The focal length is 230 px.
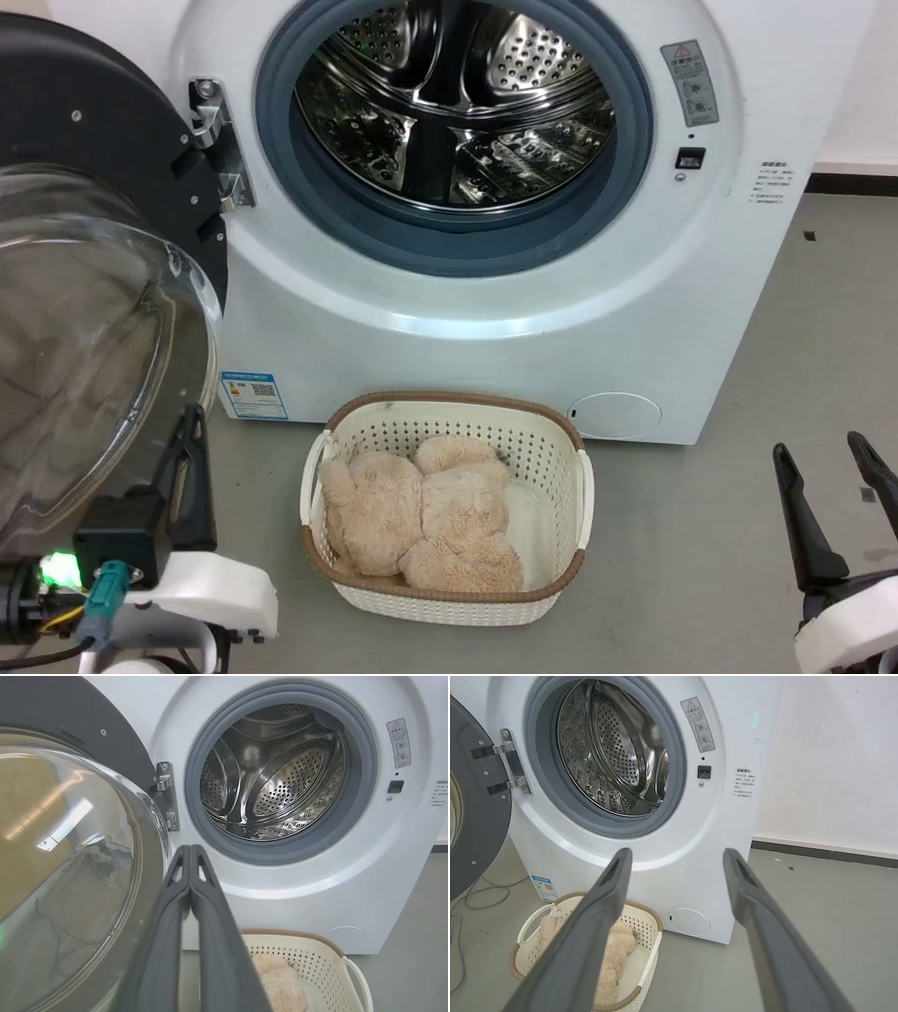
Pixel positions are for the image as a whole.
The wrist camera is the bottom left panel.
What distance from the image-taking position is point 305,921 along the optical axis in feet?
1.884

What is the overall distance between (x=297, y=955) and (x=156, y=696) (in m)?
0.622

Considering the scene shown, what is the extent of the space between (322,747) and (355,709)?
0.349 metres

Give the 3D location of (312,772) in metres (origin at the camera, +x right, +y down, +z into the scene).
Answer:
(0.263, -0.215, 0.717)

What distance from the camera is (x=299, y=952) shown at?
574 mm

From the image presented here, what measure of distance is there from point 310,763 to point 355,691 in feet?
1.203

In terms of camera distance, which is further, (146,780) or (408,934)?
(408,934)

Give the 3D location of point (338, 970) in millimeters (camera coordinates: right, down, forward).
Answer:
(240, 269, 514)

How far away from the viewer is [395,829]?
1.517 feet

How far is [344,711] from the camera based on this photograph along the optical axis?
36.1 centimetres

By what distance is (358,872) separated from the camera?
0.501 meters

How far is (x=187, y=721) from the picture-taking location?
14.51 inches

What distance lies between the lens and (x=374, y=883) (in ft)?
1.688

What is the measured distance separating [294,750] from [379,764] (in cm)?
34.0

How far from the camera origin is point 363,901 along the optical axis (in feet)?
1.774

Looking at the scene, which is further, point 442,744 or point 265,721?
point 265,721

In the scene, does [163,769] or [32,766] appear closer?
[32,766]
